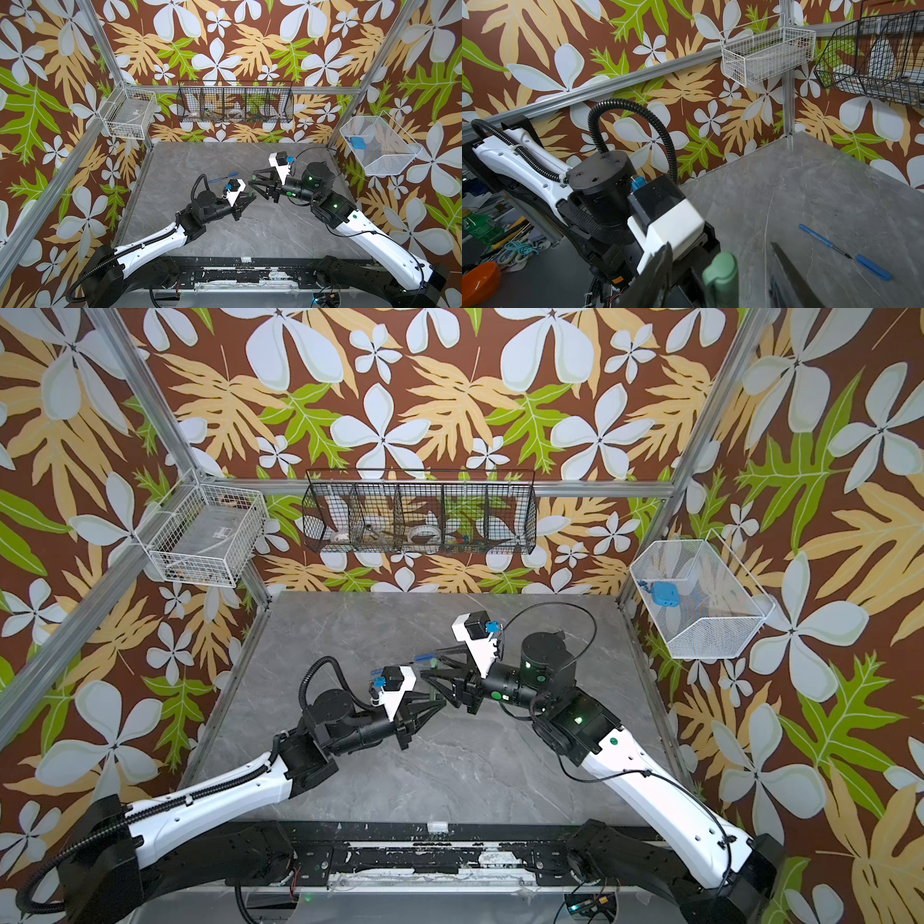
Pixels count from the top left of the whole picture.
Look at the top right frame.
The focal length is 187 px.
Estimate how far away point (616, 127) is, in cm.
61.8
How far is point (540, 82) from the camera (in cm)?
49.8
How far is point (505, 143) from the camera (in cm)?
28.3
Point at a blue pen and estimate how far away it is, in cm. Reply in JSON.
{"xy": [823, 240], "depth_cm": 45.1}
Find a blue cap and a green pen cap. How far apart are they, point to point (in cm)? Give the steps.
Blue cap: at (872, 266), depth ≈ 38.5 cm
Green pen cap: at (722, 278), depth ≈ 8.2 cm
Offset in the image plane ≈ 36.6 cm
Depth offset = 38.5 − 8.2 = 30.3 cm
Distance = √(offset in the image plane² + depth offset²) = √(36.6² + 30.3²) = 47.5 cm
